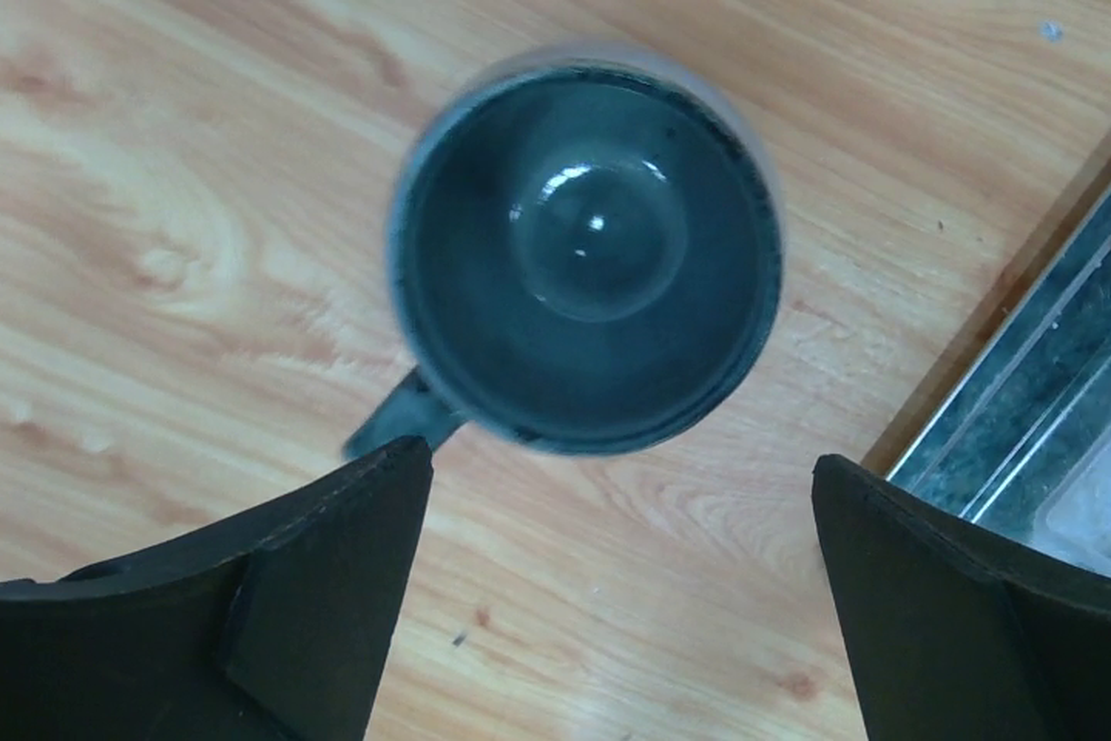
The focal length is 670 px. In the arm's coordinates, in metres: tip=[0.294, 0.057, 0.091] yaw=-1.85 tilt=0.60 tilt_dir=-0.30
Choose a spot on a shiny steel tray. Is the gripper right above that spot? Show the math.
Shiny steel tray: at (1090, 446)
Going straight down, the gripper lands at: (619, 460)
Error right in the picture ≈ 0.170 m
Error up in the picture ≈ -0.027 m (measured parallel to the ground, though from here the point appears above the landing spot)
Picture right, in the arm's axes = (cos(yaw), sin(yaw)) = (cos(-1.85), sin(-1.85)) = (-0.276, -0.961)
Picture up, in the arm's axes = (-sin(yaw), cos(yaw)) = (0.961, -0.276)
Move = error right × picture right + error up × picture up = 0.170 × (-0.276, -0.961) + (-0.027) × (0.961, -0.276) = (-0.073, -0.156) m
New position = tip + move = (0.294, 0.057) + (-0.073, -0.156) = (0.221, -0.099) m
Length of the move = √((-0.073)² + (-0.156)²) = 0.172 m
Lined up (within 0.02 m)? 0.172 ≥ 0.02, so no
